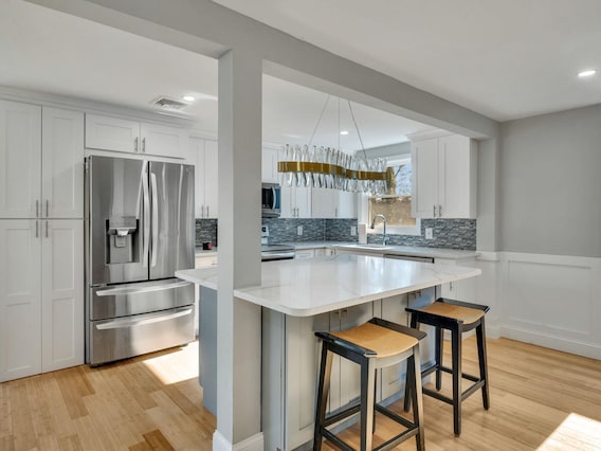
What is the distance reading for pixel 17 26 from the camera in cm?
195

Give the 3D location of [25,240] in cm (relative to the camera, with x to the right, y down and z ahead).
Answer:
(-227, 13, 295)

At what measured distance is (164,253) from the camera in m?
3.50

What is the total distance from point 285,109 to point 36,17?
208cm

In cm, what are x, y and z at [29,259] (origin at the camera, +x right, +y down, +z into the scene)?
(-226, 29, 297)

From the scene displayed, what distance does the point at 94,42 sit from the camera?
2.14m

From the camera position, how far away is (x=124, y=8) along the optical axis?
149cm

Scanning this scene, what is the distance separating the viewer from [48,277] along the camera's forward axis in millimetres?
3041

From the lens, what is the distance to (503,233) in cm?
405

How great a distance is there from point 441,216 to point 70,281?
385 centimetres

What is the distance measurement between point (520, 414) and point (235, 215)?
7.52 ft

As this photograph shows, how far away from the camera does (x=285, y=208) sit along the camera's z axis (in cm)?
516

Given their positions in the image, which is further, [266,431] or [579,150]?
[579,150]

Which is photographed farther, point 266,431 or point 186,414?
point 186,414

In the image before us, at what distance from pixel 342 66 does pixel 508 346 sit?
3.22 metres

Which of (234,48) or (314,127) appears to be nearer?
(234,48)

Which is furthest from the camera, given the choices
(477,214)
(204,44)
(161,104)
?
(477,214)

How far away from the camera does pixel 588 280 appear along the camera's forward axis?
350 cm

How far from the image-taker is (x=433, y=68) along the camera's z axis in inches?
101

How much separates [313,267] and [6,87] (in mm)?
2786

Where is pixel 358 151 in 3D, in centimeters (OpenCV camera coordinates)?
(89, -114, 570)

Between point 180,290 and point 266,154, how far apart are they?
7.11 ft

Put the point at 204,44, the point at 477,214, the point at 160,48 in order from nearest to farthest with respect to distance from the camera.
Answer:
the point at 204,44, the point at 160,48, the point at 477,214
